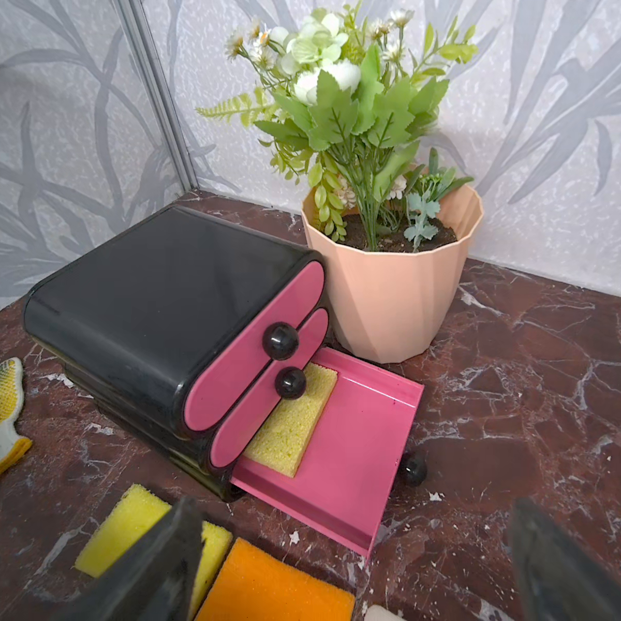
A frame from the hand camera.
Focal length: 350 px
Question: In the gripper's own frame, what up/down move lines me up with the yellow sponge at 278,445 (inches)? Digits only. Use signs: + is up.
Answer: -7.4

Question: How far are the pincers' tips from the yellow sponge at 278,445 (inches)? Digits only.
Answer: 11.3

